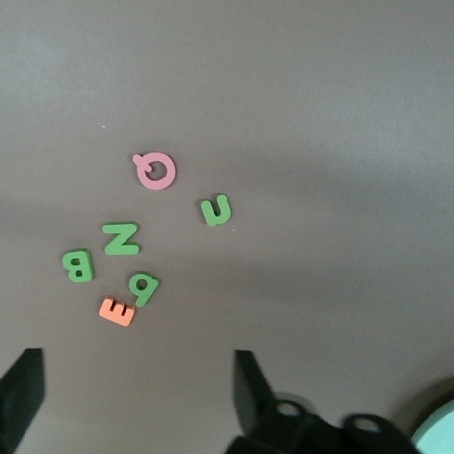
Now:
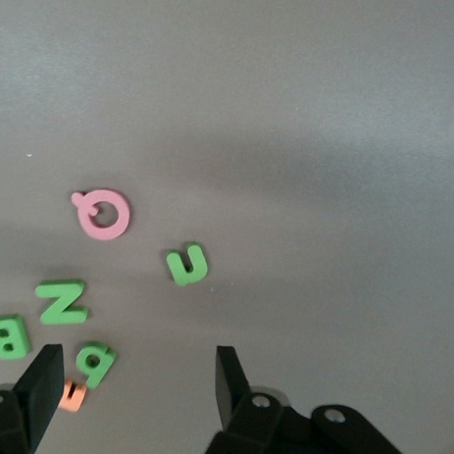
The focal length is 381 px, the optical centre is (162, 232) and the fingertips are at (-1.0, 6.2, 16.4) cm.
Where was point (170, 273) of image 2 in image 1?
[203, 216]
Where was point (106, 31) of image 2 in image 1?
[164, 38]
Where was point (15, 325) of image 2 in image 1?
[85, 255]
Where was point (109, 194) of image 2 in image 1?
[161, 156]
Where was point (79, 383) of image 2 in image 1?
[130, 305]
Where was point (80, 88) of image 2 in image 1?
[143, 78]
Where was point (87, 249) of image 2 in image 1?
[142, 197]
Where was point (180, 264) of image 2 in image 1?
[211, 209]
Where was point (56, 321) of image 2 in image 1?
[116, 252]
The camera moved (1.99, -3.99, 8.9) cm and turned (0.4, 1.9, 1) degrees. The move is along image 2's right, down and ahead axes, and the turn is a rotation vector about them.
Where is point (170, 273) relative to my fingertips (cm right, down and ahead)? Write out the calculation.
Match in image 1: (203, 216)
Lens distortion: small
Without the rotation = (203, 216) rotated by (-0.4, -1.9, -1) degrees = (190, 218)
Shift in y = 218 - 273 = -55 px
Pixels from centre = 218 - 232 = -14 px
Depth = (focal length · move down - pixels from centre · move ahead) / shift = (381 · (-3.99) - (-14) · 8.9) / (-55) = (-1520.19 - (-124.6)) / (-55) = -1395.59 / (-55) = 25.4 cm
Right of the camera = (x - centre x) · depth / focal length = (170 - 162) · 25.4 / 381 = 0.5 cm
Down from the camera = (y - centre y) · depth / focal length = (273 - 232) · 25.4 / 381 = 2.7 cm
From the fingertips = (right, down, depth) - fingertips = (0.5, 2.7, 25.4) - (-1.0, 6.2, 16.4) = (1.5, -3.5, 9.0) cm
Between the fingers? no
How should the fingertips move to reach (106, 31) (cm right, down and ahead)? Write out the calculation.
Match in image 1: (164, 38)
Lens distortion: small
Without the rotation = (164, 38) rotated by (-0.4, -1.9, -1) degrees = (148, 41)
Shift in x = 148 - 106 = 42 px
Pixels from centre = 148 - 162 = -14 px
Depth = (focal length · move right - pixels from centre · move ahead) / shift = (381 · 1.99 - (-14) · 8.9) / 42 = (758.19 - (-124.6)) / 42 = 882.79 / 42 = 21.0 cm
Right of the camera = (x - centre x) · depth / focal length = (106 - 162) · 21.0 / 381 = -3.1 cm
Down from the camera = (y - centre y) · depth / focal length = (31 - 232) · 21.0 / 381 = -11.1 cm
From the fingertips = (right, down, depth) - fingertips = (-3.1, -11.1, 21.0) - (-1.0, 6.2, 16.4) = (-2.1, -17.3, 4.6) cm
Between the fingers? no
